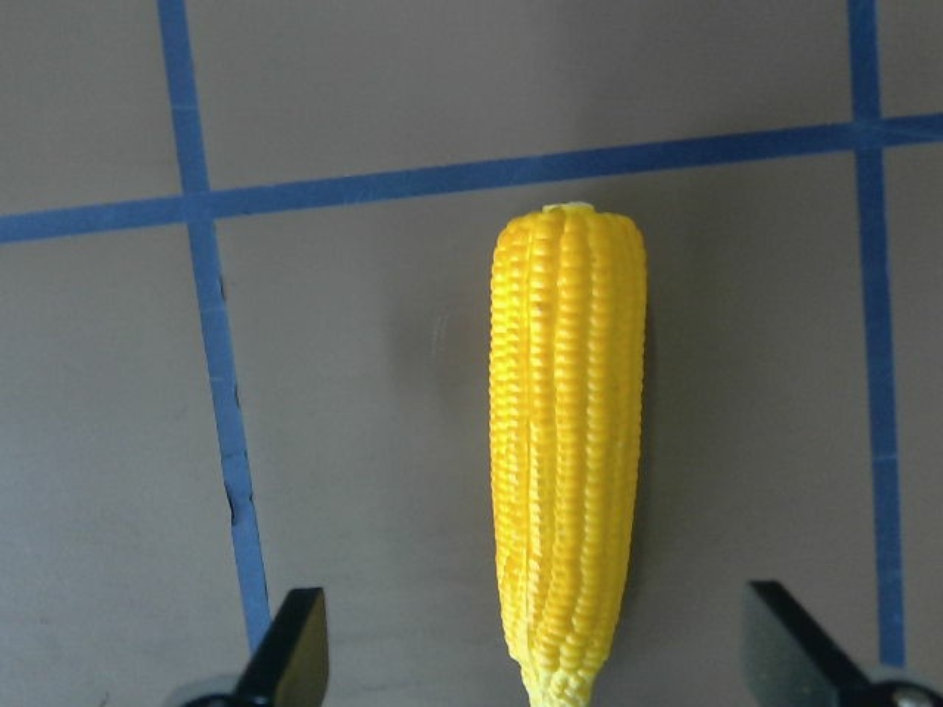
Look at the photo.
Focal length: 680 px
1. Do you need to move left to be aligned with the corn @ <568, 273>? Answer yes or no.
No
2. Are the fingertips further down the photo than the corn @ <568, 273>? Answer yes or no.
Yes
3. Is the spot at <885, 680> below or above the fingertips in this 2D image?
Below
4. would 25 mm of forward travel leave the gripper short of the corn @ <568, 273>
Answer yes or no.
Yes
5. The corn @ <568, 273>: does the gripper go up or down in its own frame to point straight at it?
Up
